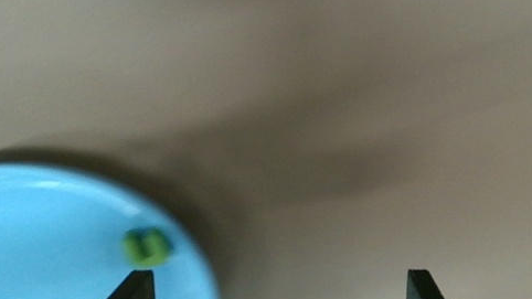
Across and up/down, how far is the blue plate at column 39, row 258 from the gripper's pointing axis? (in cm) 15.2 centimeters left and 3.1 centimeters down
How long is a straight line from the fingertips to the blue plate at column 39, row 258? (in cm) approx. 17.8 centimeters
